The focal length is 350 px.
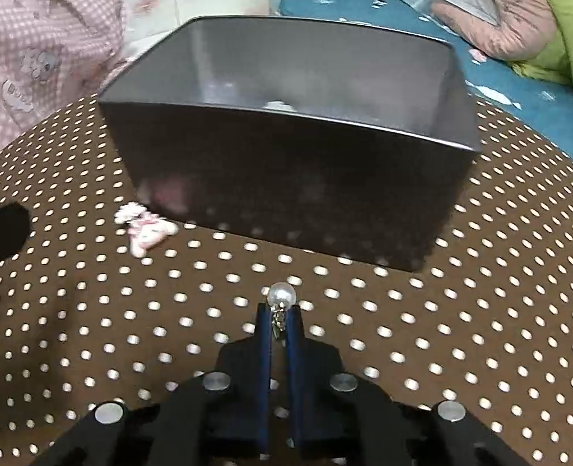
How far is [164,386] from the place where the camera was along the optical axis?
0.377ft

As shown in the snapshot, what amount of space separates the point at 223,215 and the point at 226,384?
0.282ft

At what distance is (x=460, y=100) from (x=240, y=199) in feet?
0.314

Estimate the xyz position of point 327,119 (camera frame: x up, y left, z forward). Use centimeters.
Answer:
(3.3, -1.2, 9.6)

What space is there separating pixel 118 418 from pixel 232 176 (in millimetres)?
92

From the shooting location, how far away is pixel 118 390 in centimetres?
11.3

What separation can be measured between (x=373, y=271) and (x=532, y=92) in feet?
3.462

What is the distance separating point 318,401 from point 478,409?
78 millimetres

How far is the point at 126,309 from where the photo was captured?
5.31 inches

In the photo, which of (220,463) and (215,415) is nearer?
(215,415)

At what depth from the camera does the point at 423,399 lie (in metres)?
0.110

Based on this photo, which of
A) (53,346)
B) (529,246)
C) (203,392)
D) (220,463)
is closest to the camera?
(203,392)

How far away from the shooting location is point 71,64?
2.323 ft

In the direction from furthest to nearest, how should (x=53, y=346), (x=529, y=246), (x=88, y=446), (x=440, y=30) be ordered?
(x=440, y=30) > (x=529, y=246) > (x=53, y=346) > (x=88, y=446)

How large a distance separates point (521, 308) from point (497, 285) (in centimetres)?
1.7

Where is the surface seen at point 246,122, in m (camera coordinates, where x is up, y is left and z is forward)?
(0.035, 0.012, 0.104)

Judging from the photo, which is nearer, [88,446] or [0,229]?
[88,446]

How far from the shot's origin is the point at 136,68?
13.3 cm

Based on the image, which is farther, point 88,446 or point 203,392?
point 203,392

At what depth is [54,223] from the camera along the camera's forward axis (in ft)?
0.540

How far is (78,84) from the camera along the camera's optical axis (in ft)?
2.595

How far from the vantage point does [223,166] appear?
0.123 metres

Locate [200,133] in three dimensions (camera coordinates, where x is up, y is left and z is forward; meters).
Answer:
(0.034, 0.029, 0.113)
